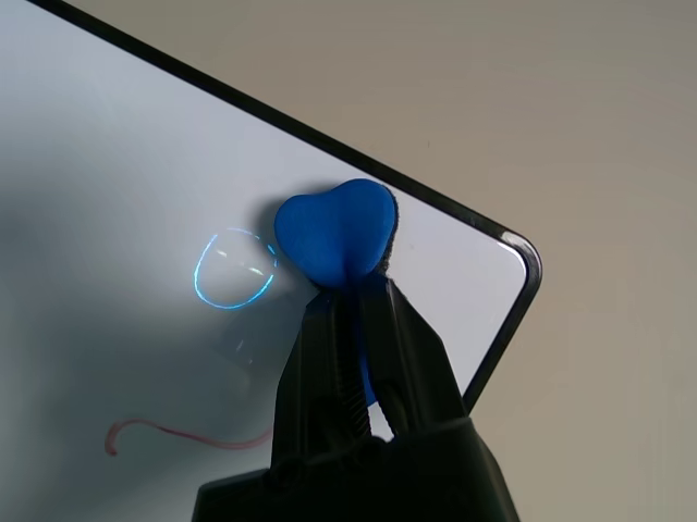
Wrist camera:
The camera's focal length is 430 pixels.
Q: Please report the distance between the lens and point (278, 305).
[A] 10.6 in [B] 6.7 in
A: B
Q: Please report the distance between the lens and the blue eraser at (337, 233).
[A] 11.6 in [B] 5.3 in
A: B
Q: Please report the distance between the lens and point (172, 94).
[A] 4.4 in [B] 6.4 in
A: B
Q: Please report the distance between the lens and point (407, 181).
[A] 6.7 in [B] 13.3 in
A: A
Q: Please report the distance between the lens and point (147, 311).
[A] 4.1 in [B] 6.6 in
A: B
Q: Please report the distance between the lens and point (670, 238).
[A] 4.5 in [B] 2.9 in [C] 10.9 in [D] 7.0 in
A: D
